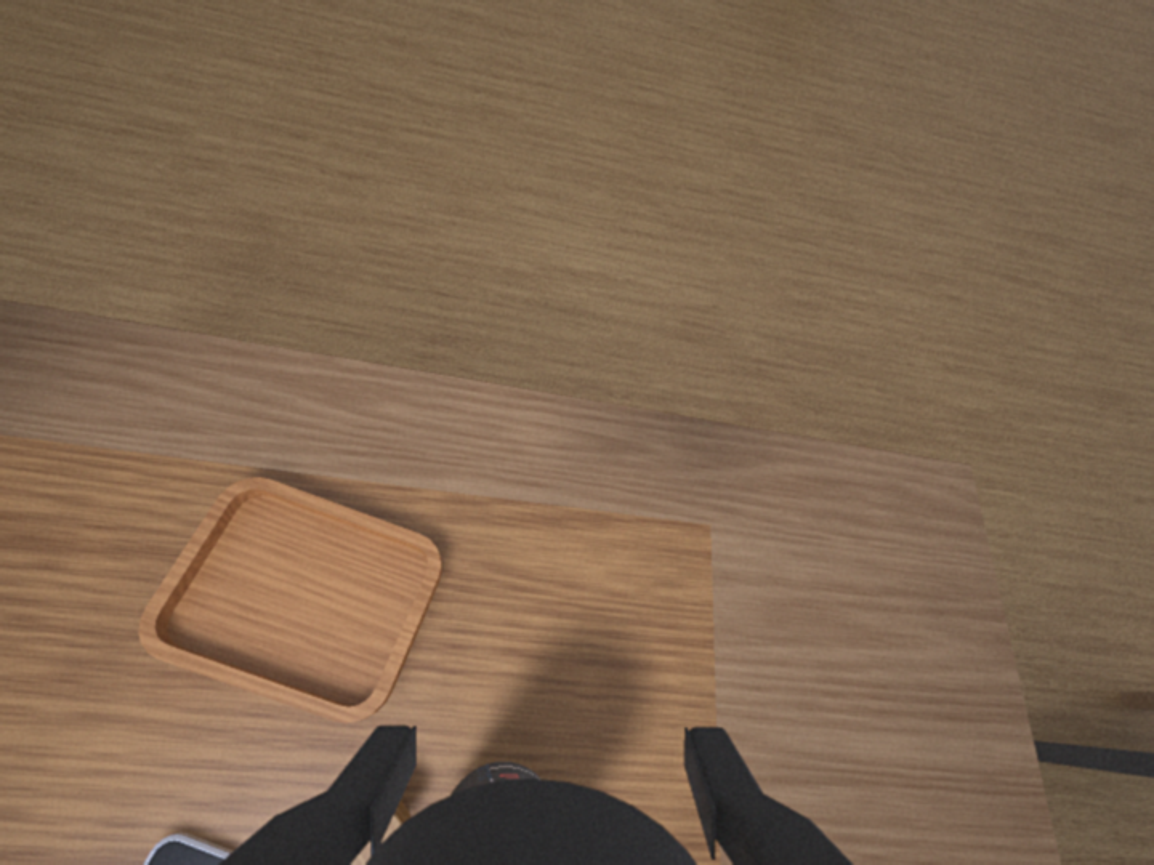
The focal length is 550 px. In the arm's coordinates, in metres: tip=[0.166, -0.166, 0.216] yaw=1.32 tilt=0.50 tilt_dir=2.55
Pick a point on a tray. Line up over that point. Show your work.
Tray: at (295, 599)
Spot straight below the gripper: (501, 706)
Error right in the image: about -0.128 m
Error up in the image: about 0.060 m
Image right, in the arm's axes = (cos(yaw), sin(yaw)) = (cos(1.32), sin(1.32)) = (0.248, 0.969)
Image up, in the arm's axes = (-sin(yaw), cos(yaw)) = (-0.969, 0.248)
Move = error right * image right + error up * image up = -0.128 * (0.248, 0.969) + 0.060 * (-0.969, 0.248) = (-0.090, -0.109) m
New position = tip + move = (0.166, -0.166) + (-0.090, -0.109) = (0.076, -0.275) m
Distance to move = sqrt((-0.090)^2 + (-0.109)^2) = 0.141 m
Already lined up (within 0.02 m)? 0.141 >= 0.02, so no
